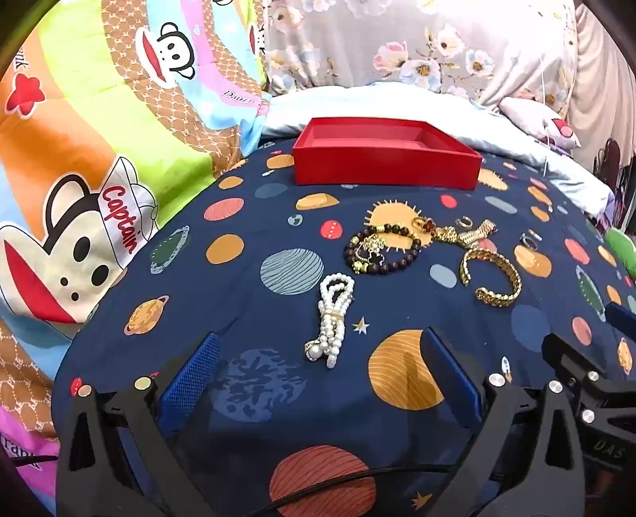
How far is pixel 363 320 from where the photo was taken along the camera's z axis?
5.80 inches

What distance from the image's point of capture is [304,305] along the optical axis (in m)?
0.159

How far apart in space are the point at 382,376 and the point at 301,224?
0.497ft

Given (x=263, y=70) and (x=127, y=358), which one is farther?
(x=263, y=70)

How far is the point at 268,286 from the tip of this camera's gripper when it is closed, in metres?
0.056

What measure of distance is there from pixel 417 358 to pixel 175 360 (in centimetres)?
12.4

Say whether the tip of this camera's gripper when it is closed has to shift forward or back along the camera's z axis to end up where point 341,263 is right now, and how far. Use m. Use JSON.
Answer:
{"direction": "forward", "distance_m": 0.056}

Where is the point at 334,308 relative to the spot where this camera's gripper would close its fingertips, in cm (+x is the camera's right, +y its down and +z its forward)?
(1.0, -0.5, 1.3)

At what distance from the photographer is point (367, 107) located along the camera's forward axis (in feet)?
1.941

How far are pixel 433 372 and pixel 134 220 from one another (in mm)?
306

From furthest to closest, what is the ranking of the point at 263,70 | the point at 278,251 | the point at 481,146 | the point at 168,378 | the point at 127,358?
the point at 263,70 > the point at 481,146 > the point at 278,251 > the point at 127,358 > the point at 168,378

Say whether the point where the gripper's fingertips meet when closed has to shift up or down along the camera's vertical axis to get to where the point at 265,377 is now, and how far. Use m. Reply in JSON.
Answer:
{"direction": "down", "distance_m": 0.030}

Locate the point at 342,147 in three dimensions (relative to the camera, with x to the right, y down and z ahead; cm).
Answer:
(2.7, -12.4, 25.3)

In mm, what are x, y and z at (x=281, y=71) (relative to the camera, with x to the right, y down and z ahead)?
(-188, -956, 976)

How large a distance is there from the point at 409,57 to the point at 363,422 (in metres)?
1.362

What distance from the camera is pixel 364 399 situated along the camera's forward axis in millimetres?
110

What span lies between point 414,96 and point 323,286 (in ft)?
3.784

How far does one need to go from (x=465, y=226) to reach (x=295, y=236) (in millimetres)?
170

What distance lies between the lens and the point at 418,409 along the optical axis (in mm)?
102

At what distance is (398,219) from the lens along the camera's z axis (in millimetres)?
226

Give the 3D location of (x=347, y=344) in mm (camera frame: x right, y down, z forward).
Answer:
(17, 50, 136)

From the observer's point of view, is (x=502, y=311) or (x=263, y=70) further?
(x=263, y=70)

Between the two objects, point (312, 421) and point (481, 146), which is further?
point (481, 146)

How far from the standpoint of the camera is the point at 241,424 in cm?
9.9

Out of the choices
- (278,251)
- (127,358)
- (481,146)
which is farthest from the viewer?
(481,146)

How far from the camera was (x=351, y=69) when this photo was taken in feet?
3.116

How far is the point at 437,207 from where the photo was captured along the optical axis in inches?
9.35
